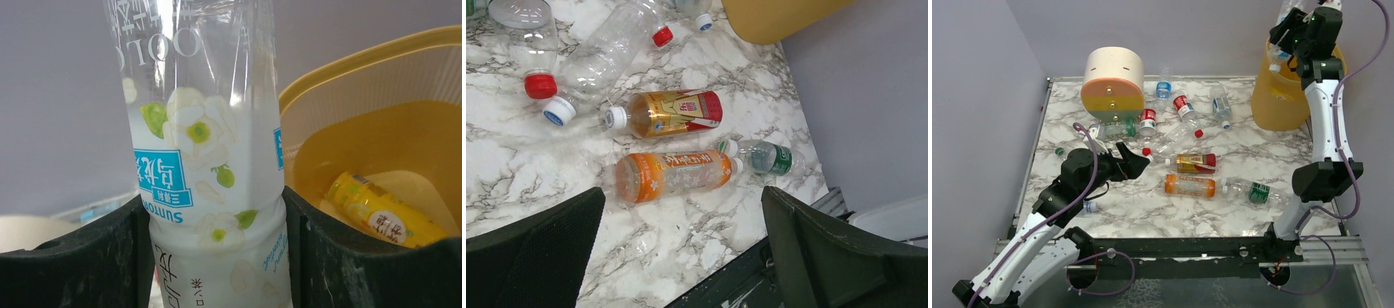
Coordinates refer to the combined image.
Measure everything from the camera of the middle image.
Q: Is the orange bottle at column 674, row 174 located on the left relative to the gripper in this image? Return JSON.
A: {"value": true}
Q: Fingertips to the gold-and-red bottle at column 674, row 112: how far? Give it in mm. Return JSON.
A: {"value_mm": 254}
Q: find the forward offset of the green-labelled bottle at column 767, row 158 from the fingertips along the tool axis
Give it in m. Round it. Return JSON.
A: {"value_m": 0.25}
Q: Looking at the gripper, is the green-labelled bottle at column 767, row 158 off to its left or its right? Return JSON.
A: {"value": "right"}
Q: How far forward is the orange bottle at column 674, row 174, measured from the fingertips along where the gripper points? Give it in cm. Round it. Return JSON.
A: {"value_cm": 14}
